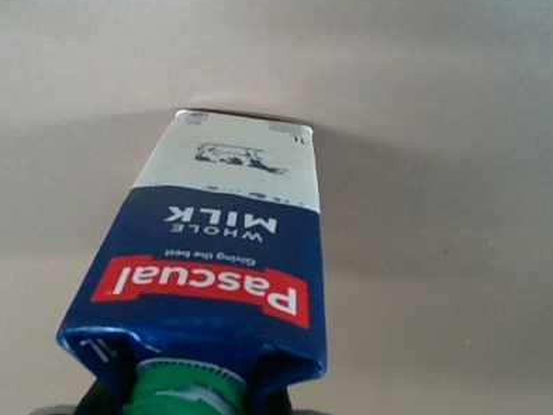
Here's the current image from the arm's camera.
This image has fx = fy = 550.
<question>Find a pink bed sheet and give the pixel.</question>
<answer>pink bed sheet not found</answer>
